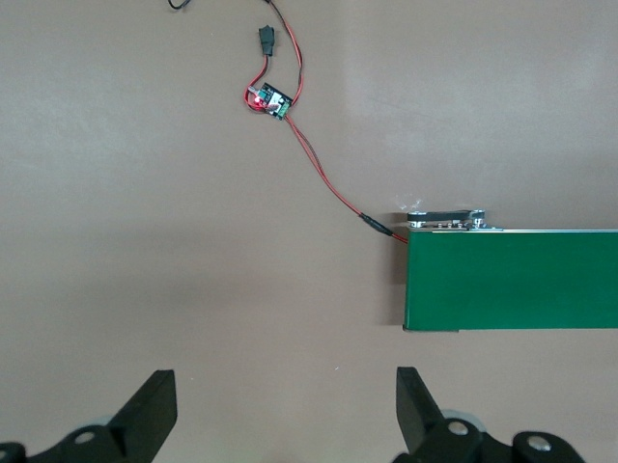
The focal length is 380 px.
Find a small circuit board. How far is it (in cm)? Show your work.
Location: (275, 101)
Opposite edges: (257, 91), (287, 111)
Size in pixels = sqrt((287 - 257)^2 + (111 - 91)^2) = 36 px
Physical size: about 5.2 cm
Distance from the camera = focal length * physical size / size in pixels = 380 * 5.2 / 36 = 54.9 cm
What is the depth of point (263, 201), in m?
0.590
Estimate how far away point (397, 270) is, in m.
0.612
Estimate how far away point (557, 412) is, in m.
0.661
